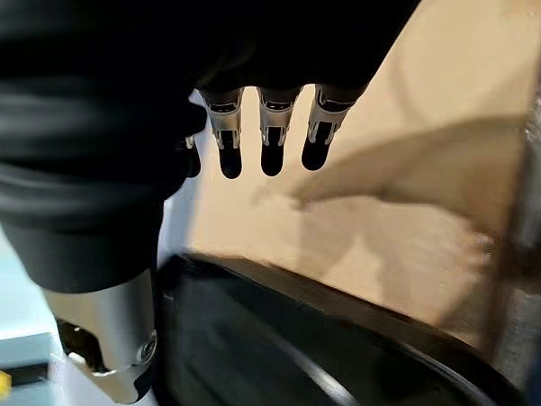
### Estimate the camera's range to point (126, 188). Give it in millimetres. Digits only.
56

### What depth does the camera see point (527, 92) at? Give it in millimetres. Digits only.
127

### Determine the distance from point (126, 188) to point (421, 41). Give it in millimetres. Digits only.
165

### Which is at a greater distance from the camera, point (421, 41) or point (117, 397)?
point (421, 41)

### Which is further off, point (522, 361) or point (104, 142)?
point (522, 361)

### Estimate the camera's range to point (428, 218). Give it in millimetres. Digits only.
151

